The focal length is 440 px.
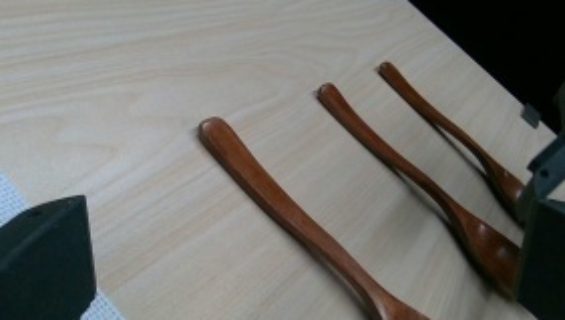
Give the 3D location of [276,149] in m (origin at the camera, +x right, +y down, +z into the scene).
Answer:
(-0.003, -0.005, 0.226)

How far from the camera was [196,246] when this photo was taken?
0.16 meters

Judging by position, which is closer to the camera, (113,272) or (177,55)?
(113,272)

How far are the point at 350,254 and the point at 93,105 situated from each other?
132 mm

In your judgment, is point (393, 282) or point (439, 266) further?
point (439, 266)

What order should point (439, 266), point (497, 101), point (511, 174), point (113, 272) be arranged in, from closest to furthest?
point (113, 272), point (439, 266), point (511, 174), point (497, 101)

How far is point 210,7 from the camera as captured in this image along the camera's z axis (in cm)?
28.6

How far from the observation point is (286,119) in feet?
0.81

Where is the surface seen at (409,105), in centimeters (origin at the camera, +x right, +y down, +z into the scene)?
(9.7, -4.1, 34.1)

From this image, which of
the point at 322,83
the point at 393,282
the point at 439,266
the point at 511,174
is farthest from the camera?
the point at 511,174

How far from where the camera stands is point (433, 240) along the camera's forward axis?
244 millimetres

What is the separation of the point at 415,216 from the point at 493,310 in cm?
6.3

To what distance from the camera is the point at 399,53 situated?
40.3cm

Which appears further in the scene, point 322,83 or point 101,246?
point 322,83

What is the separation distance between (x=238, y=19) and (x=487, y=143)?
0.23 m

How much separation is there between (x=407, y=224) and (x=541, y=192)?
0.08 metres

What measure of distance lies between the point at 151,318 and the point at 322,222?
0.10 m

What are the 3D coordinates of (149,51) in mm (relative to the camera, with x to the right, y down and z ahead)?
(-69, -56, 226)

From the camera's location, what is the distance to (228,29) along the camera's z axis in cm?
27.9

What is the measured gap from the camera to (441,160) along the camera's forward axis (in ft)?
1.03

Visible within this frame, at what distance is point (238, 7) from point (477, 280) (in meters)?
0.23

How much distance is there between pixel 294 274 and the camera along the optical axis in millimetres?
179

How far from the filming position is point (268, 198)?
0.633 ft
